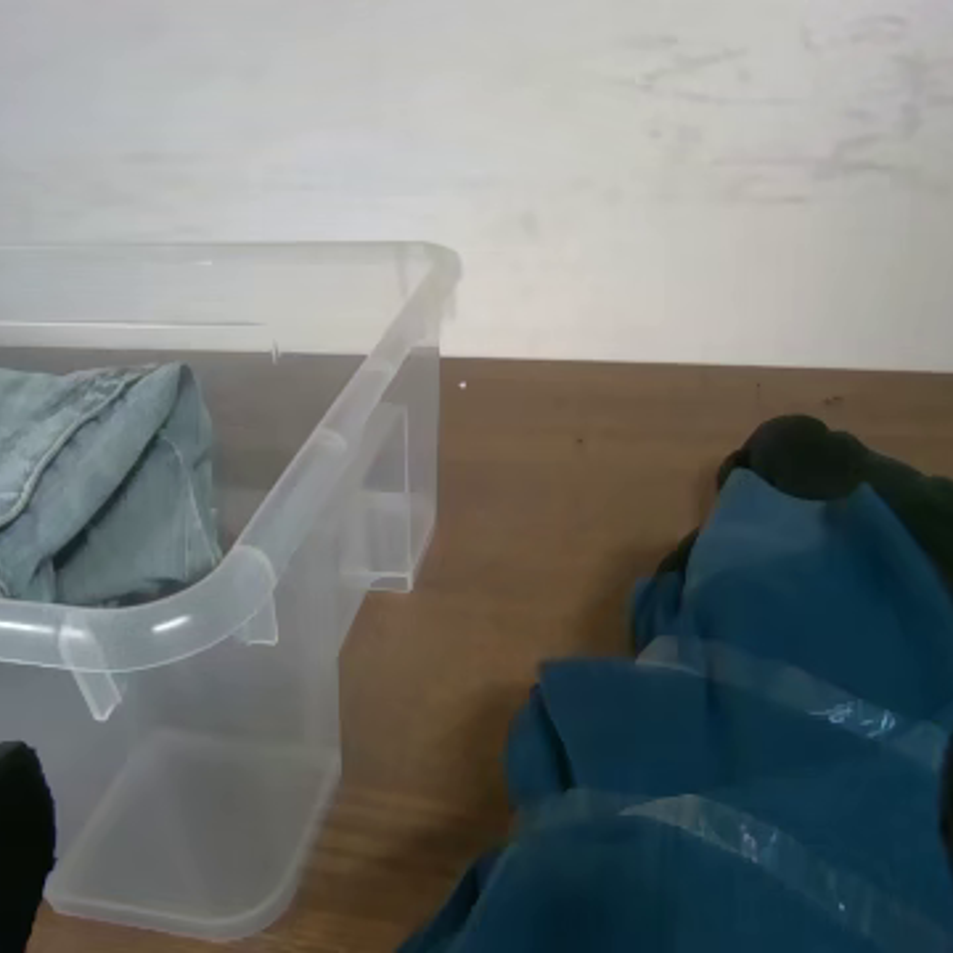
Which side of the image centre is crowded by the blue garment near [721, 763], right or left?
right
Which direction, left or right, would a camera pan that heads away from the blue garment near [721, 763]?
left
